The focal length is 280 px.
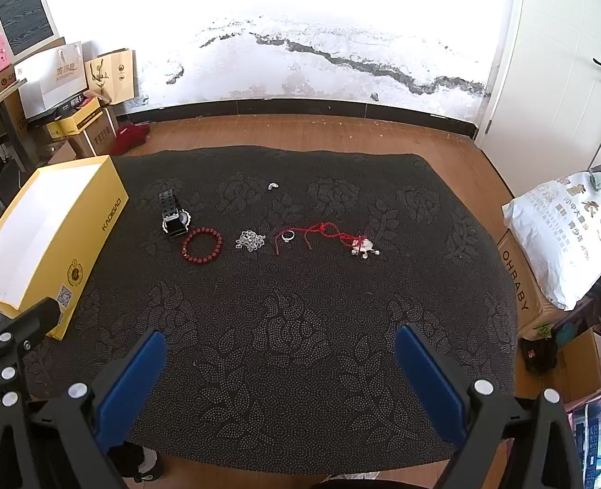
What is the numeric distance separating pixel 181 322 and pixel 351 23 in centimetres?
159.4

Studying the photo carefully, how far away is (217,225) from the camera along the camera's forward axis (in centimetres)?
43.4

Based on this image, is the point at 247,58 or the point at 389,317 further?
the point at 247,58

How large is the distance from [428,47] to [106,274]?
1.793 metres

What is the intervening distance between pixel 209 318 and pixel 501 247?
976 mm

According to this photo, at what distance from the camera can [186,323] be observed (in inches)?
12.98

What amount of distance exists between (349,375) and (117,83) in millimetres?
1820

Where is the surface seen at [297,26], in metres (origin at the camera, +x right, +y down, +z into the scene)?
(0.006, -1.172, 1.182)

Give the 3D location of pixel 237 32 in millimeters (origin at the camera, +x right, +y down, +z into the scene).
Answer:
(-320, -1167, 1194)

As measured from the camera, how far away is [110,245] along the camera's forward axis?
0.401 m

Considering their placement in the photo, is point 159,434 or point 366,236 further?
point 366,236

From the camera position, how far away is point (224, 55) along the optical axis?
1300 millimetres

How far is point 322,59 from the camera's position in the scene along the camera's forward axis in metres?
1.335

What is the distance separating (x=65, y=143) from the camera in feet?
3.268

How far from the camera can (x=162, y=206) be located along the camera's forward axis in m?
0.376

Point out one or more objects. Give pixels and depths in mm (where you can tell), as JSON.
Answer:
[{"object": "silver chain", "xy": [250, 241]}, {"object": "open yellow box", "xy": [98, 226], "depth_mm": 379}, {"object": "black patterned mat", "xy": [281, 309], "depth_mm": 350}, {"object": "ring", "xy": [288, 235]}, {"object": "silver charm", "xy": [363, 247], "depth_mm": 412}, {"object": "white sack", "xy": [565, 235]}]

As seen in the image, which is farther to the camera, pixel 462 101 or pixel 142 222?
pixel 462 101

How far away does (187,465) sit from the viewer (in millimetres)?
537
